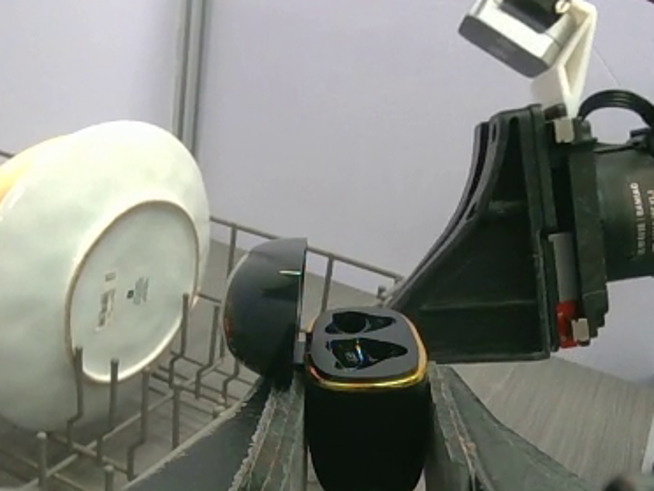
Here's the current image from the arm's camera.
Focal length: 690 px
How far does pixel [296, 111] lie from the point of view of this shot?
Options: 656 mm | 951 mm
951 mm
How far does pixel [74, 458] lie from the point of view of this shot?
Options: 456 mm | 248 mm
456 mm
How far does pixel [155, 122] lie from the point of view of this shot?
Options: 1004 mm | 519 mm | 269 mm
1004 mm
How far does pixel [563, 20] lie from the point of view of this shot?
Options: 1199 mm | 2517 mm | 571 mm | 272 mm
272 mm
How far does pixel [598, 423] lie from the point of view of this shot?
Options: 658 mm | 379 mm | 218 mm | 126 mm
658 mm
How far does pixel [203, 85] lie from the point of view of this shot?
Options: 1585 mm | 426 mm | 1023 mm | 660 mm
1023 mm
